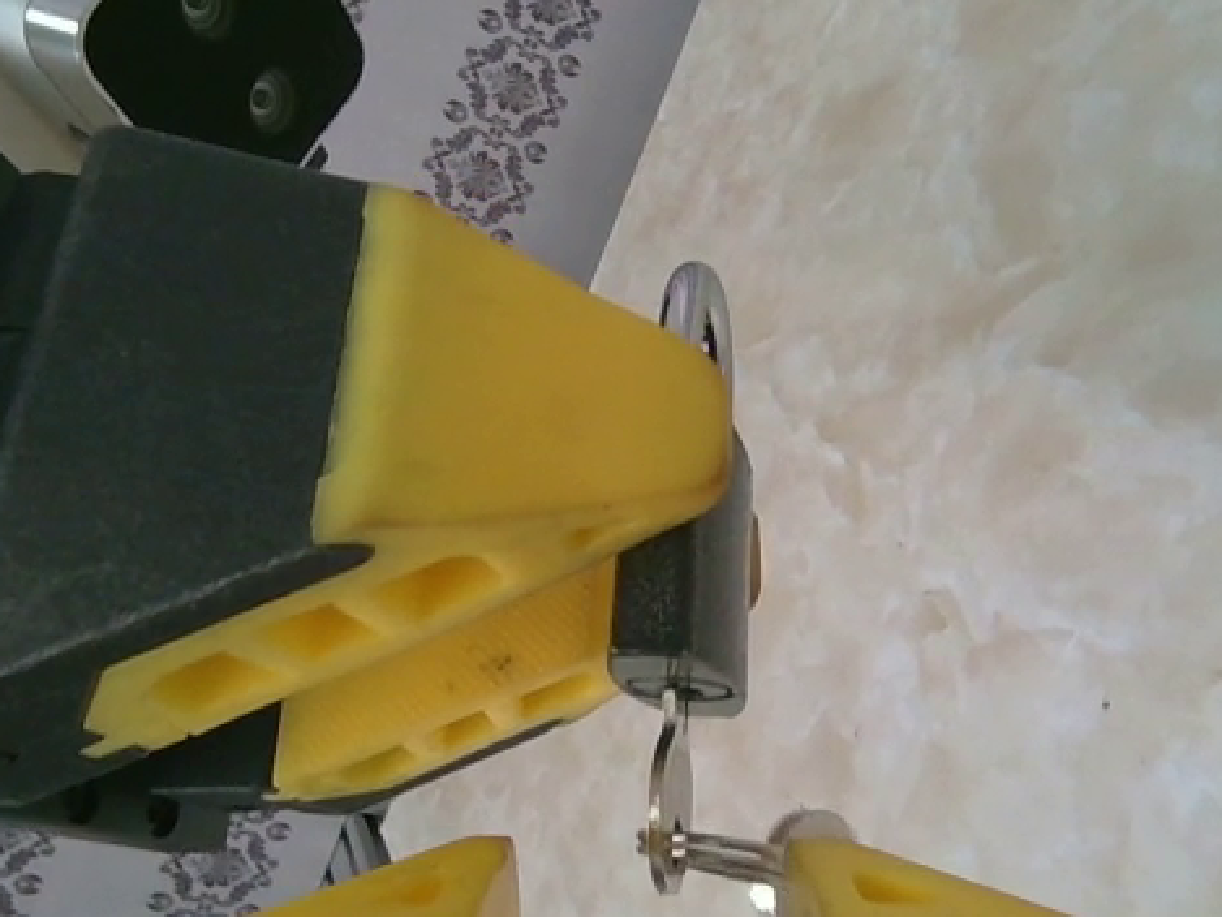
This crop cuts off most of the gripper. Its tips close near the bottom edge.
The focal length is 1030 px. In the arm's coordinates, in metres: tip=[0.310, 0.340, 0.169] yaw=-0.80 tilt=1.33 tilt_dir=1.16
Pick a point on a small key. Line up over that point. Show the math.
Small key: at (676, 790)
Spot straight below the gripper: right of the picture
Offset right in the picture ≈ -0.004 m
Offset up in the picture ≈ 0.013 m
Picture right, in the arm's axes = (cos(yaw), sin(yaw)) = (cos(-0.80), sin(-0.80)) = (0.697, -0.717)
Picture up, in the arm's axes = (-sin(yaw), cos(yaw)) = (0.717, 0.697)
Move = offset right * picture right + offset up * picture up = -0.004 * (0.697, -0.717) + 0.013 * (0.717, 0.697) = (0.007, 0.012) m
Target = tip + move = (0.310, 0.340) + (0.007, 0.012) = (0.317, 0.352) m
Length of the move = sqrt(0.007^2 + 0.012^2) = 0.014 m
Lined up already (within 0.02 m)? 0.014 < 0.02, so yes
